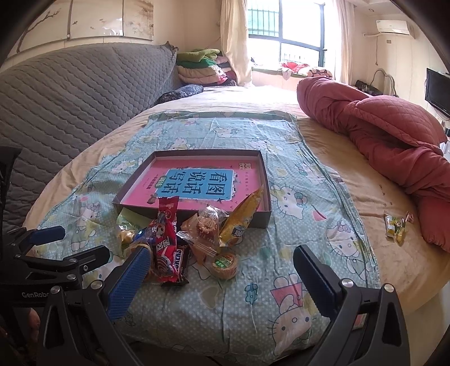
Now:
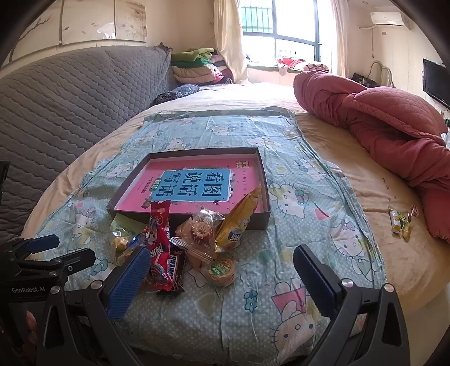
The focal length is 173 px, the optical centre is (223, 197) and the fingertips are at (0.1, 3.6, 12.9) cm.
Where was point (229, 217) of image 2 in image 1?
[232, 215]
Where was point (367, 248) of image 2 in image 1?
[361, 249]
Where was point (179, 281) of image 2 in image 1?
[183, 273]
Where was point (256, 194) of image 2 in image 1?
[259, 194]
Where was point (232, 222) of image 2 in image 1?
[235, 220]
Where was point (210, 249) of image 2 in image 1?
[214, 244]
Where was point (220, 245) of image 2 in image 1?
[224, 240]
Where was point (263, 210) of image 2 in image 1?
[264, 210]
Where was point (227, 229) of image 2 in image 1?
[231, 226]
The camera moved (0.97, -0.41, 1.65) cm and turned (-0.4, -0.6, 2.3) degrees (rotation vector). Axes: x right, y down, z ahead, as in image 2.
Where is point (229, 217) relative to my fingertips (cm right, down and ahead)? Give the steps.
Match in image 1: (232, 215)
Lens distortion: small
With the camera's turn undone = (232, 215) rotated by (0.4, 0.6, -2.3) degrees = (235, 213)
Shift in x = 235 − 229 = 6 px, too small to triangulate
Estimated depth ≈ 23.2 cm
Right of the camera = (x − centre x) × depth ÷ focal length = (229 − 223) × 23.2 ÷ 173 = 0.8 cm
Down from the camera = (y − centre y) × depth ÷ focal length = (217 − 197) × 23.2 ÷ 173 = 2.7 cm
Offset = (right, down, depth) − fingertips = (0.8, 2.7, 23.2) − (0.1, 3.6, 12.9) = (0.7, -0.9, 10.3) cm
Is that point where the fingertips would close? no
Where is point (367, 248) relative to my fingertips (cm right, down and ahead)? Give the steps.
Match in image 1: (361, 249)
Lens distortion: too large to triangulate
Estimated depth ≈ 20.9 cm
Right of the camera ≈ 24.7 cm
Down from the camera ≈ 8.8 cm
Offset = (right, down, depth) − fingertips = (24.7, 8.8, 20.9) − (0.1, 3.6, 12.9) = (24.6, 5.2, 8.0) cm
Is that point where the fingertips would close? no
